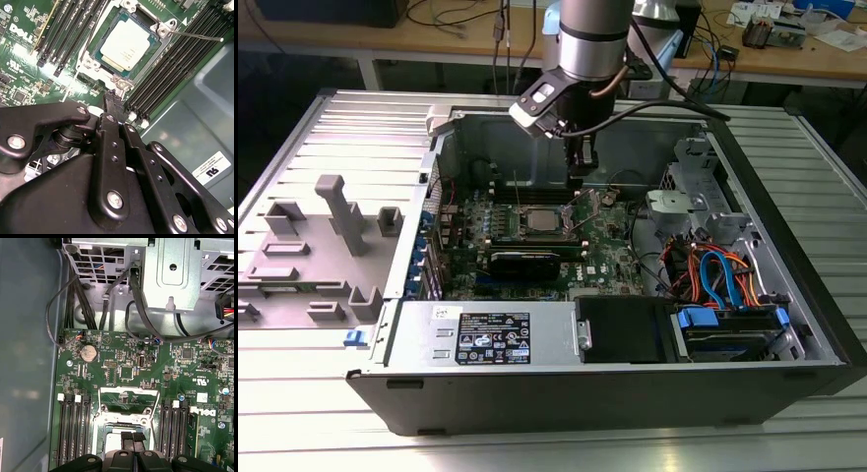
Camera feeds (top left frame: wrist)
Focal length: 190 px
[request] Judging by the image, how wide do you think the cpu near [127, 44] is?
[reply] About 4.3 cm.
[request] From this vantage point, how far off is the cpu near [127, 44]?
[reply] About 20.4 cm.
